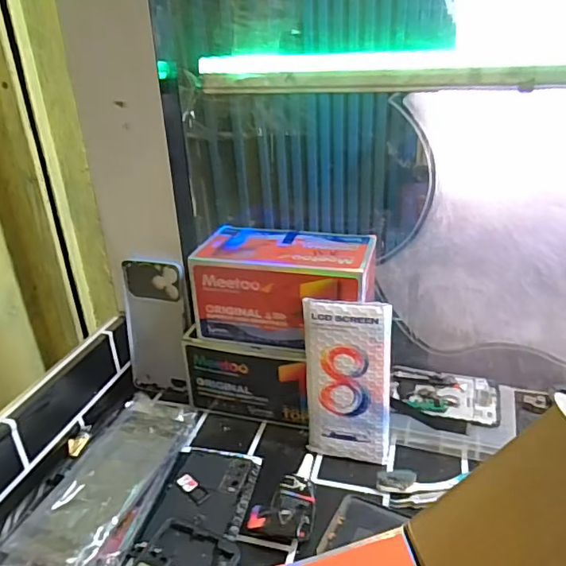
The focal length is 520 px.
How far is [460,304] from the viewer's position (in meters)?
0.558

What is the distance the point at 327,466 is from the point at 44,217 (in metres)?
0.640

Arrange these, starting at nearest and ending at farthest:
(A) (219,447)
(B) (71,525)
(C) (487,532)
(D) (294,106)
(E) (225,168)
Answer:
(C) (487,532)
(B) (71,525)
(A) (219,447)
(D) (294,106)
(E) (225,168)

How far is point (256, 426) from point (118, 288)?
226 millimetres

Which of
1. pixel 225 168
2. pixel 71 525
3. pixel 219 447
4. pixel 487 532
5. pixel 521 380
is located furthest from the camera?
pixel 225 168

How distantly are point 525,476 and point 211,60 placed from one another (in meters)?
0.464

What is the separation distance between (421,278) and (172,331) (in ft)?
0.955

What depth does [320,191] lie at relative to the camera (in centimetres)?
92.0

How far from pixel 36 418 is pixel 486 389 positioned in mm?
459

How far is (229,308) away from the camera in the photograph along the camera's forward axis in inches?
20.84

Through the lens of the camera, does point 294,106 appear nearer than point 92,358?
No

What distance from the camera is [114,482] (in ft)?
1.544

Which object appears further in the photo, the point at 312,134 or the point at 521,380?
the point at 312,134

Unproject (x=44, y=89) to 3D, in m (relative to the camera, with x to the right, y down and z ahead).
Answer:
(-0.383, -0.310, 0.829)

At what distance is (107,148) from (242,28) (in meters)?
0.183

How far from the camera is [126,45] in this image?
484 mm

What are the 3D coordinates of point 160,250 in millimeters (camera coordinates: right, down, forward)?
(-135, -36, 572)

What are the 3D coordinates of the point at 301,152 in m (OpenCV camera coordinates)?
(0.033, -0.228, 0.901)

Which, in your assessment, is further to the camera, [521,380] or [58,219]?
[58,219]

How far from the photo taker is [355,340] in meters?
0.478

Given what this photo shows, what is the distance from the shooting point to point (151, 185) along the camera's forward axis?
1.768 ft

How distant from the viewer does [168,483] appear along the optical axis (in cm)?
49.2

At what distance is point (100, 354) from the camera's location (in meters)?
0.580
